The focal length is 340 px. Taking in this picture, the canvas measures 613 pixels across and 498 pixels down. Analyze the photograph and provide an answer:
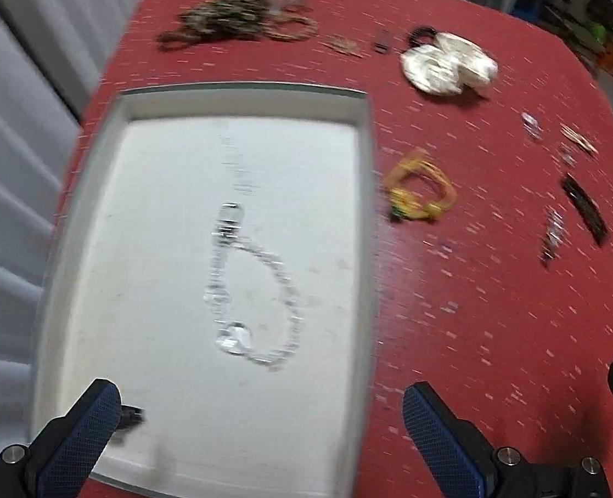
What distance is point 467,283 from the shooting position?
23.1 cm

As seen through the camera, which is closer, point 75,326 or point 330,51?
point 75,326

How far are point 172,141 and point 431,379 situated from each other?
26.8 cm

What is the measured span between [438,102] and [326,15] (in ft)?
0.600

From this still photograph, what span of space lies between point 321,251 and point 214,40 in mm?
275

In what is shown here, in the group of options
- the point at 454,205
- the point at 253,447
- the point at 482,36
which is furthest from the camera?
the point at 482,36

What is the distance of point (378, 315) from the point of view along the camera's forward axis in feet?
0.719

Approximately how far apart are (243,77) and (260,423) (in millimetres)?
296

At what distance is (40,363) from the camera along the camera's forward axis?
163 millimetres

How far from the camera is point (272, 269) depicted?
0.727 ft

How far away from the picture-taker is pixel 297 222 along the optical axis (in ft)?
0.770

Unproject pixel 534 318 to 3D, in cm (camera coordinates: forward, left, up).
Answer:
(22.5, -18.6, -4.9)

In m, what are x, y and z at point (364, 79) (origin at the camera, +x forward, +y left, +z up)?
(0.301, -0.060, 0.166)

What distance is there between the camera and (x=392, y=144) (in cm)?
27.1

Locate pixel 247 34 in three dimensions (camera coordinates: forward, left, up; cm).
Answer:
(31.2, 5.4, 23.5)

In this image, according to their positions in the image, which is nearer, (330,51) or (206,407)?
(206,407)

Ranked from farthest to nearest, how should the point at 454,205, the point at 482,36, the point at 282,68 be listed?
1. the point at 482,36
2. the point at 282,68
3. the point at 454,205

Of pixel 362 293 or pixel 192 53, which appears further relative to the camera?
pixel 192 53

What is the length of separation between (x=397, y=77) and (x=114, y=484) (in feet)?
1.348

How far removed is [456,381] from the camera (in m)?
0.205

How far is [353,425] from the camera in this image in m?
0.174

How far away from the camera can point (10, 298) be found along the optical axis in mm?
303

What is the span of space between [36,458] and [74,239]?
197mm
